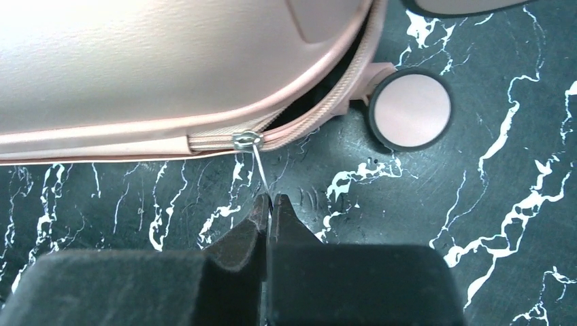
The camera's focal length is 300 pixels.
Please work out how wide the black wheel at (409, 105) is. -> Approximately 5.4 cm.
